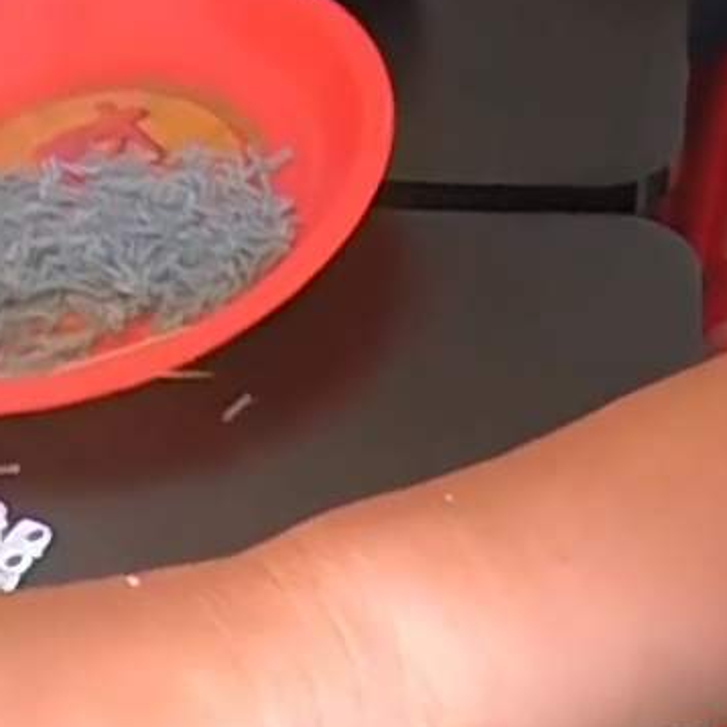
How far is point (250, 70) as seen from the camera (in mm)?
507

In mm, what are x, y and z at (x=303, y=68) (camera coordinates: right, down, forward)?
(-22, -107, 495)

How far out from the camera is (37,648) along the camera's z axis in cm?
20.6

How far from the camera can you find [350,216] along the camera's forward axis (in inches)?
17.27

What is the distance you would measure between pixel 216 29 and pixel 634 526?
12.39 inches

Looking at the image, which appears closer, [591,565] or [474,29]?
[591,565]

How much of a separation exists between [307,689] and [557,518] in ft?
0.23

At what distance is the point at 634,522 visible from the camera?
0.890ft

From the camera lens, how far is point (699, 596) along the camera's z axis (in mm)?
271

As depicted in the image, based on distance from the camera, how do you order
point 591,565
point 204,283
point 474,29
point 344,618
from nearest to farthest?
1. point 344,618
2. point 591,565
3. point 204,283
4. point 474,29

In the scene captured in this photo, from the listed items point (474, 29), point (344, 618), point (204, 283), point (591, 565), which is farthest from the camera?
point (474, 29)

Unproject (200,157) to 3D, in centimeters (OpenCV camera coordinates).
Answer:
(-5.8, -7.3, 48.4)

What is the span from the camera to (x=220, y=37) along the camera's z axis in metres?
0.52

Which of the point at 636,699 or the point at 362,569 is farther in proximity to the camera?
the point at 636,699

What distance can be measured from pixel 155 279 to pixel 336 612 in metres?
0.23

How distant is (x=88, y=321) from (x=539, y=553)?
0.23 m

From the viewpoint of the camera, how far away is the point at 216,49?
0.52 m

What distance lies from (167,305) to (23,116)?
12.2 cm

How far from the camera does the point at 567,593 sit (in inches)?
10.20

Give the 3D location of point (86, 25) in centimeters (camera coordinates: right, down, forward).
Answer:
(-10.7, -13.0, 52.6)

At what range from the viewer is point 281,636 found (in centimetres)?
22.7

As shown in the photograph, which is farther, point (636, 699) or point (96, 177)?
point (96, 177)

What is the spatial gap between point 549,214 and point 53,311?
0.17 m
